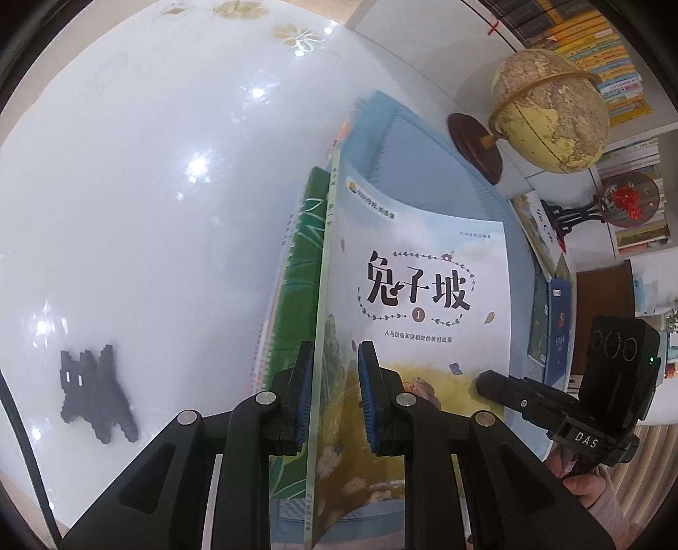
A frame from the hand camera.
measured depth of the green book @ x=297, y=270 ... 15.0 cm
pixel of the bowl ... not found
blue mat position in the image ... x=423, y=168
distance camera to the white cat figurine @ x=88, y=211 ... white cat figurine not found
